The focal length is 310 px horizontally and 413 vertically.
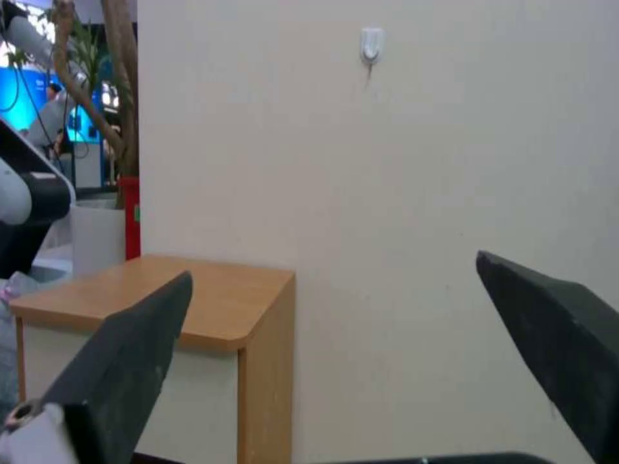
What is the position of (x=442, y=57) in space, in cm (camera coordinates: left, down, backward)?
(-28.9, -28.5, -67.1)

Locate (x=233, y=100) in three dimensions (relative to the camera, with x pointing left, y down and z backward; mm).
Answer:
(183, -241, -756)

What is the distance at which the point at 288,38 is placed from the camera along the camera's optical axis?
2.352ft

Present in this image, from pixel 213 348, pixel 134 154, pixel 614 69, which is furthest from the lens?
pixel 134 154

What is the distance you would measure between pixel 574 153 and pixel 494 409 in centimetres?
47.5

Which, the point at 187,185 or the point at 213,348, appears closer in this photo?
the point at 213,348

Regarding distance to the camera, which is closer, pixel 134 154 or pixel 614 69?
pixel 614 69

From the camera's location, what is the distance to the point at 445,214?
2.339 feet

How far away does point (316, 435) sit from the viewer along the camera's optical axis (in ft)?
2.762

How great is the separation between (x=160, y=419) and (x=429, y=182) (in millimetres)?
634

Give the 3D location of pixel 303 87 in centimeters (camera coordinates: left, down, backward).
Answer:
(1.3, -25.2, -72.6)

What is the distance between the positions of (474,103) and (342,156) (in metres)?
0.298

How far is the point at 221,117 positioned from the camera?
767mm

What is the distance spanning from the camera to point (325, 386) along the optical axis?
819mm

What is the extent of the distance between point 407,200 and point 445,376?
341mm

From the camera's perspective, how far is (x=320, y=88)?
72.1 cm

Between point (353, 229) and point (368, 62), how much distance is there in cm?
28.5

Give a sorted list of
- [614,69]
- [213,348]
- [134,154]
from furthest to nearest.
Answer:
[134,154] → [614,69] → [213,348]

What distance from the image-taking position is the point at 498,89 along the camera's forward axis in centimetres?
66.1

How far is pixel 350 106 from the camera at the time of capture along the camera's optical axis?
0.715 meters

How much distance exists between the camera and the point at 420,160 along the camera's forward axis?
707mm

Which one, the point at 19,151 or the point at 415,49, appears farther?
the point at 19,151

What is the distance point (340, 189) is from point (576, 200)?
51.0 cm
